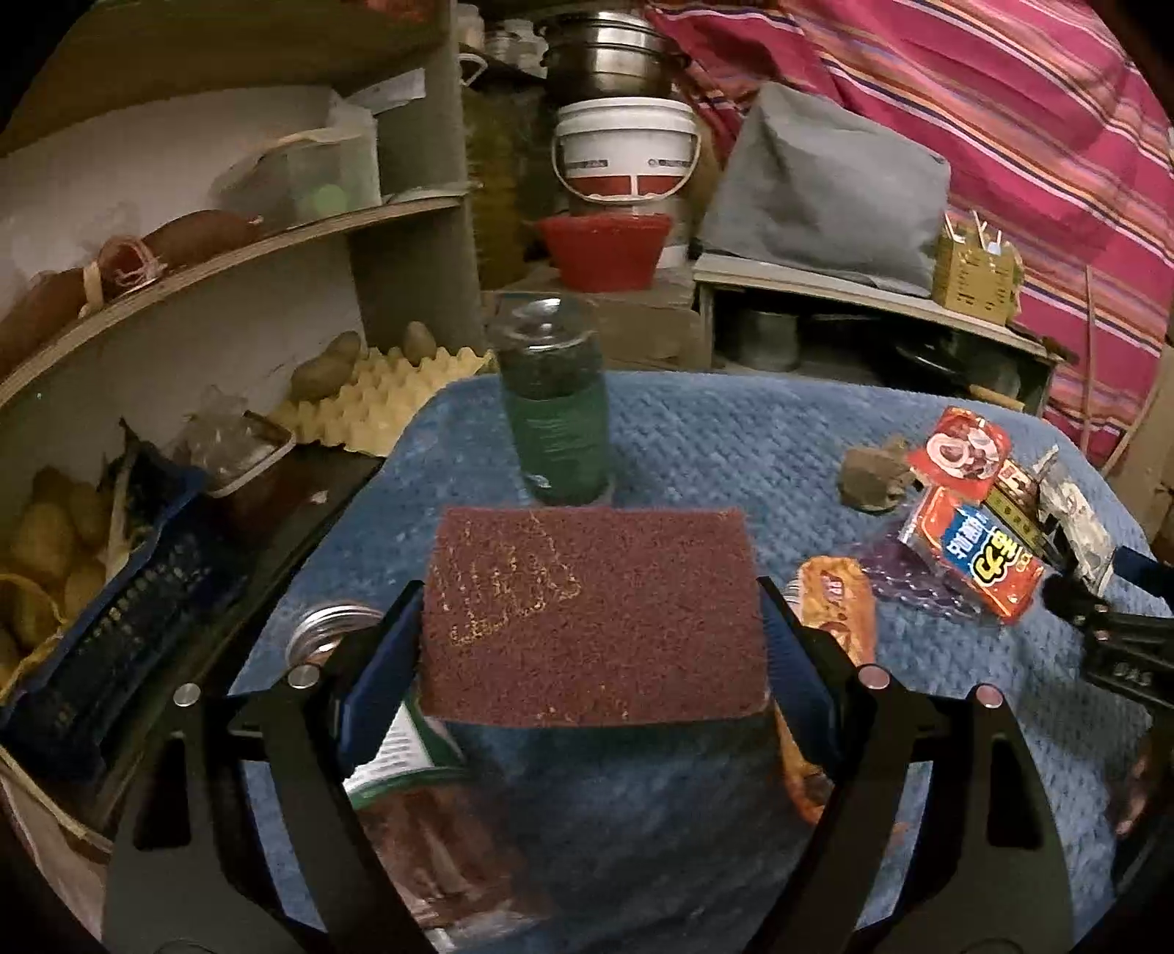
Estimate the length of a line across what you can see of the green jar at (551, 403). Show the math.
Real size ≈ 5.1 cm
Opposite edges: (506, 411), (605, 394)
Apparent size = √((605 − 506)² + (411 − 394)²) = 100 px
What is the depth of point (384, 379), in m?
0.648
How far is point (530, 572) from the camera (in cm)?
10.5
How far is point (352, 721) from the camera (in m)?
0.062
